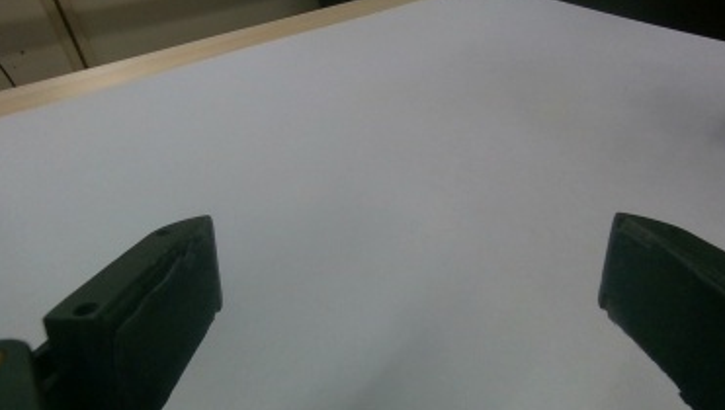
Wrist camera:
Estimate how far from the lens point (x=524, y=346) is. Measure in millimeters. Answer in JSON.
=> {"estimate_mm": 171}
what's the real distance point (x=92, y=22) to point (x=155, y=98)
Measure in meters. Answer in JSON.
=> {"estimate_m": 1.196}
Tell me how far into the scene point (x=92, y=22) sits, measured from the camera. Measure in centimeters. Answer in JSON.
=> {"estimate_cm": 123.5}
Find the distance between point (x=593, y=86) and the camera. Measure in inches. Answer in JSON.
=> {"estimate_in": 13.7}
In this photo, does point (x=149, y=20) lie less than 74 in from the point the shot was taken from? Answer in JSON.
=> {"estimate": true}
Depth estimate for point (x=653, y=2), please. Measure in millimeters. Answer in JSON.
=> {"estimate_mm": 749}
